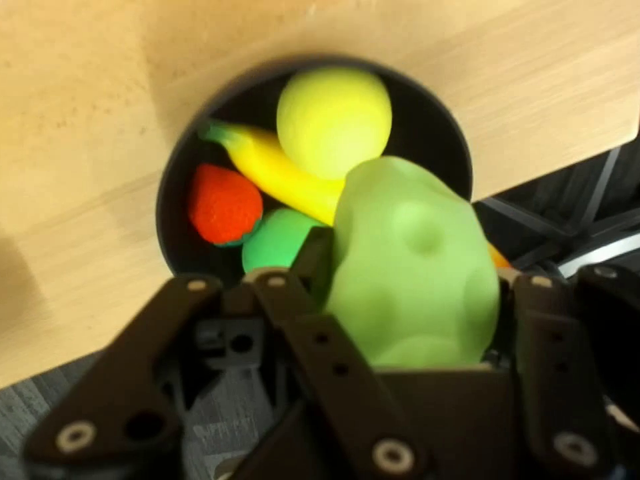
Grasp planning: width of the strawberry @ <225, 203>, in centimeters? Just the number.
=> 4.6
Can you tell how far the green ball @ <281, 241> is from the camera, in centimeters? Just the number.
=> 29.7
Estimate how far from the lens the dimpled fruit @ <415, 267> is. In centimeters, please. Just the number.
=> 13.4
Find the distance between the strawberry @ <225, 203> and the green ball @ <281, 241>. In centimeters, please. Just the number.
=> 4.2
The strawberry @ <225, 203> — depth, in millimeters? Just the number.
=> 301
